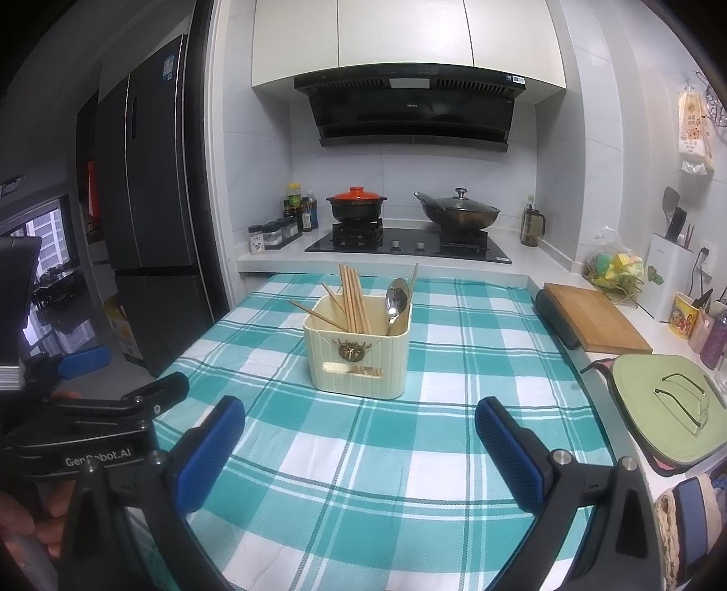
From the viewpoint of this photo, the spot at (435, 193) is 124.3 centimeters away.
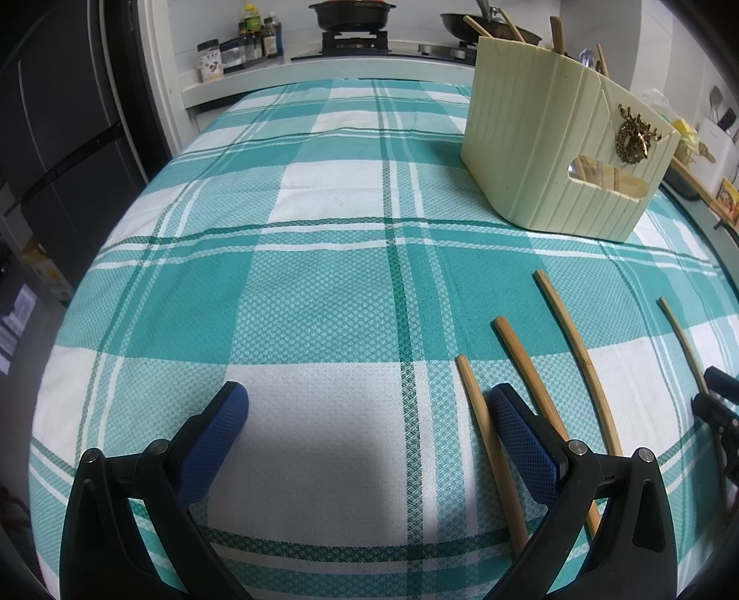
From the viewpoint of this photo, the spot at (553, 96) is 9.7 centimeters away.
